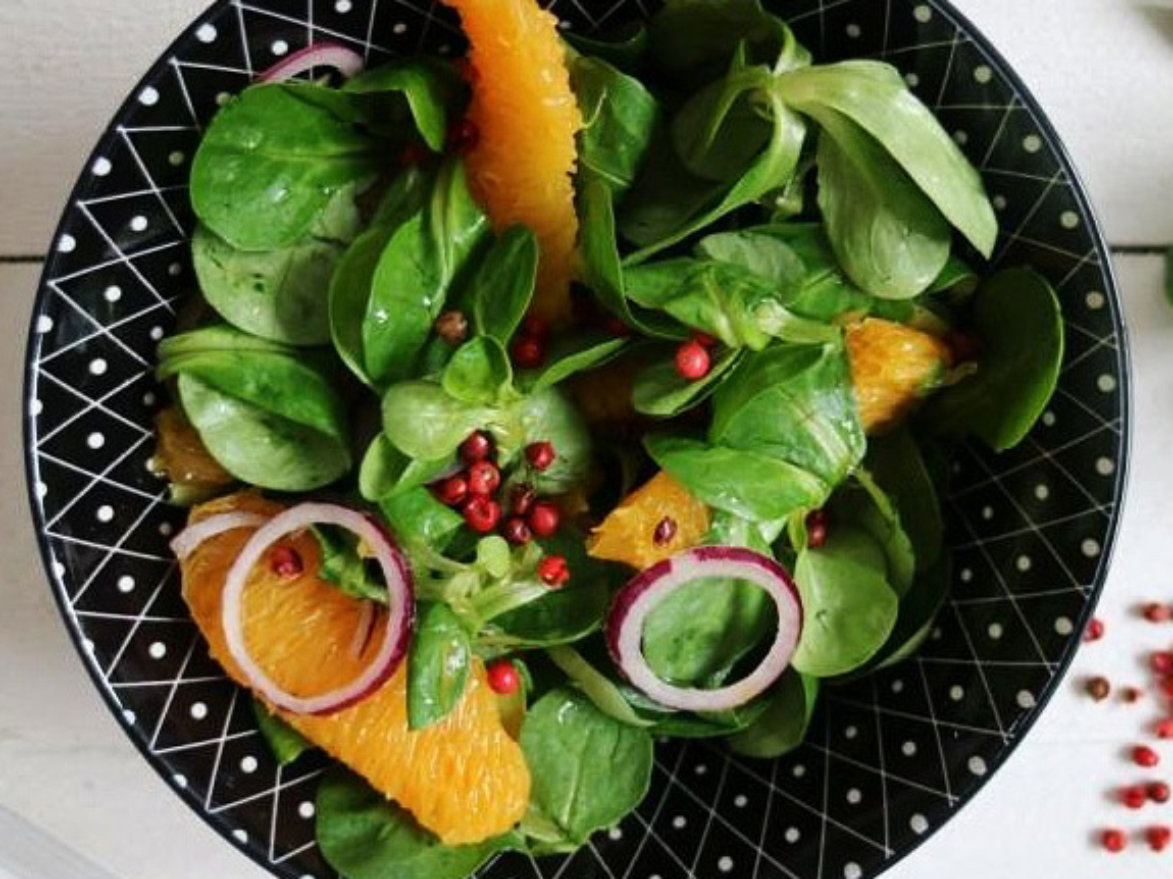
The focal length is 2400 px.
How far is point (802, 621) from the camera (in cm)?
41.6
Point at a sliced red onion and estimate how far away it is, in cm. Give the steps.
Position in the image: (388, 635)
Edge pixels: (311, 712), (333, 504)
Size in pixels = sqrt((333 - 311)^2 + (712 - 504)^2) = 209 px
Physical size ≈ 3.5 cm
Distance from the camera = focal length * physical size / size in pixels = 2400 * 3.5 / 209 = 40.2 cm
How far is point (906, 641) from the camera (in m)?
0.427
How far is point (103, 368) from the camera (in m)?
0.397
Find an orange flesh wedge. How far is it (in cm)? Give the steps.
Position in the image: (880, 408)
Edge pixels: (594, 555), (937, 339)
Size in pixels = sqrt((937 - 594)^2 + (555 - 339)^2) = 405 px
Physical size ≈ 6.9 cm
Distance from the camera = focal length * physical size / size in pixels = 2400 * 6.9 / 405 = 40.9 cm
